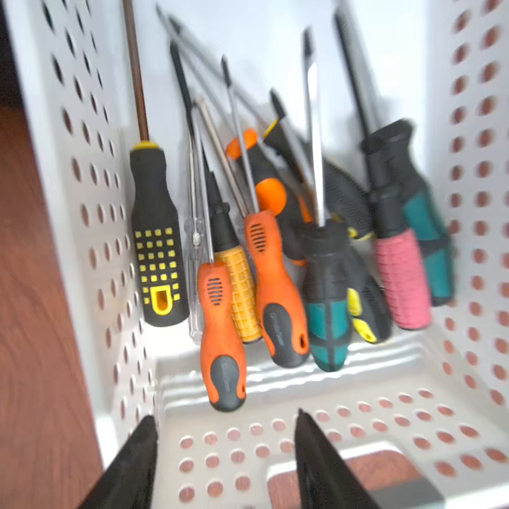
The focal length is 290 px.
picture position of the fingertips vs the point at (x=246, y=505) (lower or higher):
higher
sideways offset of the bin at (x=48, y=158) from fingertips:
left by 57 millimeters
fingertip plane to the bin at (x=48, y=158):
35 millimeters
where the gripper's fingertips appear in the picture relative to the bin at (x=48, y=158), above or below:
below
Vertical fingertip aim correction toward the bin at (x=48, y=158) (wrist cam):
up
